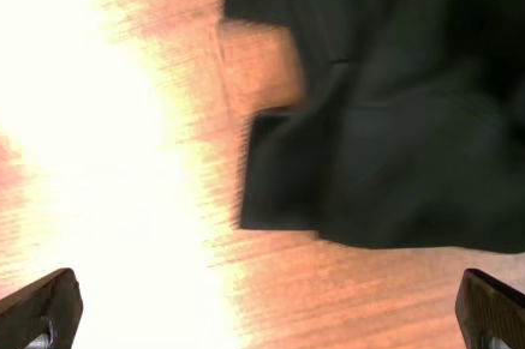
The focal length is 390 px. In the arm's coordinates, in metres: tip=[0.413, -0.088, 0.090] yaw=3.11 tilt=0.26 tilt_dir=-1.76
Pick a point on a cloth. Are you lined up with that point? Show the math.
Cloth: pixel (476, 40)
Spot straight below the gripper: (262, 179)
Gap right in the picture ≈ 0.102 m
Gap up in the picture ≈ 0.069 m
Picture right, in the arm's axes = (cos(yaw), sin(yaw)) = (cos(3.11), sin(3.11)) = (-1.000, 0.032)
Picture up, in the arm's axes = (-sin(yaw), cos(yaw)) = (-0.032, -1.000)
Move = gap right · picture right + gap up · picture up = 0.102 · (-1.000, 0.032) + 0.069 · (-0.032, -1.000) = (-0.104, -0.066) m
Target = tip + move = (0.413, -0.088) + (-0.104, -0.066) = (0.309, -0.154) m
Length of the move = √((-0.104)² + (-0.066)²) = 0.123 m
Lined up (within 0.02 m)? 0.123 ≥ 0.02, so no
